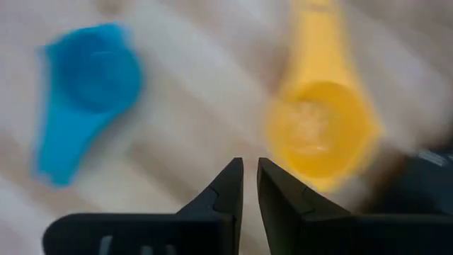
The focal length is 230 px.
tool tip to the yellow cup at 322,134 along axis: 0.107 meters
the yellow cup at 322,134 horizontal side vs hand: right
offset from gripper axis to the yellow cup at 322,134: 0.077 meters to the right / 0.026 meters down
